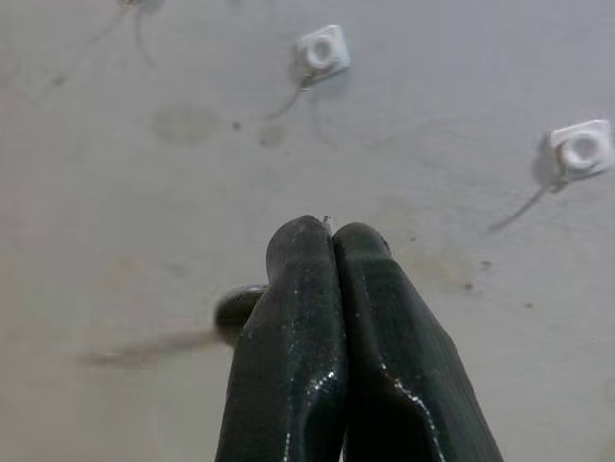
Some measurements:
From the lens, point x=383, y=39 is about 0.407 metres away.
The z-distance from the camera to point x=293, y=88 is 0.436 metres.
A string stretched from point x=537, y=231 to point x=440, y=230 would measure 0.086 metres.
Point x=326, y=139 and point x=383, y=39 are 0.108 metres apart.
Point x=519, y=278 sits 0.414 metres from the camera.
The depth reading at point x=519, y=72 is 0.385 metres.
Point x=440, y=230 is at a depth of 0.426 metres.
